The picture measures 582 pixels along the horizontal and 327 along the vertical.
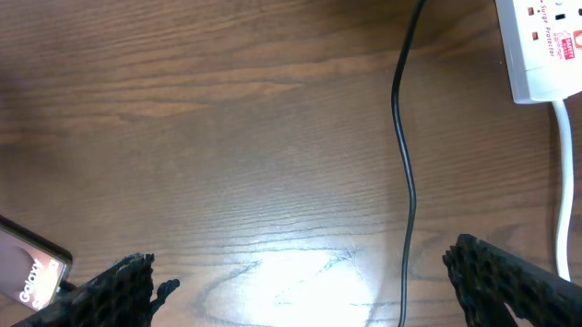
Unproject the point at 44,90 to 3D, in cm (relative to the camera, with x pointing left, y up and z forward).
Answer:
(28.3, 8.4, 33.9)

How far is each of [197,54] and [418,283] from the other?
0.337 metres

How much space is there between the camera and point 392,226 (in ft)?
1.024

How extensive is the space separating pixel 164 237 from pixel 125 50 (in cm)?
21.3

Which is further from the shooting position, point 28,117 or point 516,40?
point 28,117

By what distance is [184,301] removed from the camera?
340 mm

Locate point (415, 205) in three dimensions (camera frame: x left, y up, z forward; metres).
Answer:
(-0.128, -0.044, 0.308)

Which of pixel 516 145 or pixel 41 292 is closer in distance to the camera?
pixel 516 145

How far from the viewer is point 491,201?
301 mm

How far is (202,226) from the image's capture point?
332mm

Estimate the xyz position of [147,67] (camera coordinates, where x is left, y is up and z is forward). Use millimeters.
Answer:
(158, 105, 326)

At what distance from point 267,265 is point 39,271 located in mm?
268

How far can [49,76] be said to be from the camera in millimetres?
337

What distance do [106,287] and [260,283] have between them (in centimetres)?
27.6

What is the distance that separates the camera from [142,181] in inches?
13.19

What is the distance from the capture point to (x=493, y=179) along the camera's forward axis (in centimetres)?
30.0

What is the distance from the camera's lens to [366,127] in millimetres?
308

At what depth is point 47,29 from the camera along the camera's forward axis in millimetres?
334

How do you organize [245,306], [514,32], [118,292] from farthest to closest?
[245,306], [514,32], [118,292]

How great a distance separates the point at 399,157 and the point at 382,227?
7.6 cm

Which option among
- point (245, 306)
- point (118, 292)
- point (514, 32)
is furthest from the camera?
point (245, 306)

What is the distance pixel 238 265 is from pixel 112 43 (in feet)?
0.930

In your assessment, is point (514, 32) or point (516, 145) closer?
point (514, 32)
